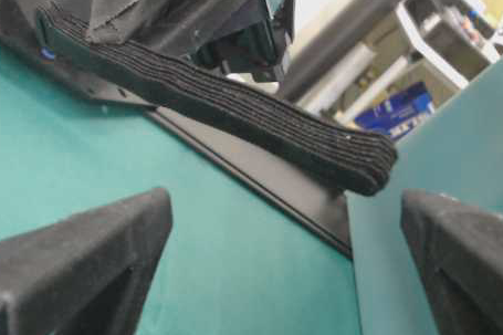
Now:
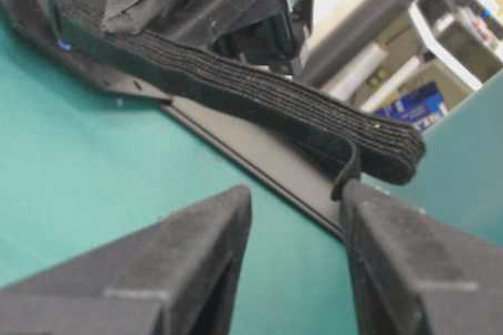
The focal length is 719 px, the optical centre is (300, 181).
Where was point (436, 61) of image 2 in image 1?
[423, 61]
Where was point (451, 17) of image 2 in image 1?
[438, 17]
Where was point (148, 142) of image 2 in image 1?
[133, 148]
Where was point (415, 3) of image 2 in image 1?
[402, 4]
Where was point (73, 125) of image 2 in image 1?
[58, 133]
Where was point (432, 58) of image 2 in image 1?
[420, 57]
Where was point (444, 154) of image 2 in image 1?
[428, 155]
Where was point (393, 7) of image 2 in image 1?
[381, 6]
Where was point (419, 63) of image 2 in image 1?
[407, 63]
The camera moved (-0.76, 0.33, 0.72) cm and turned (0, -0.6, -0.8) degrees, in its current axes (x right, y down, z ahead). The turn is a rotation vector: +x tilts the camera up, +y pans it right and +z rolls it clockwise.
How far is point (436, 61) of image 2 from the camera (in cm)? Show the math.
Same point in image 1: (423, 61)
Lens distortion: small
Without the rotation = (423, 61) rotated by (0, 0.6, 0.8) degrees = (432, 63)
Shift in x = 432 - 436 = -4 px, too small to triangulate
Depth by eye ≈ 225.8 cm
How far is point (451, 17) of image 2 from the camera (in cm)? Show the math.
Same point in image 1: (438, 17)
Lens distortion: small
Without the rotation = (438, 17) rotated by (0, 0.6, 0.8) degrees = (448, 19)
Shift in x = 448 - 451 = -3 px, too small to triangulate
Depth by eye ≈ 227.2 cm
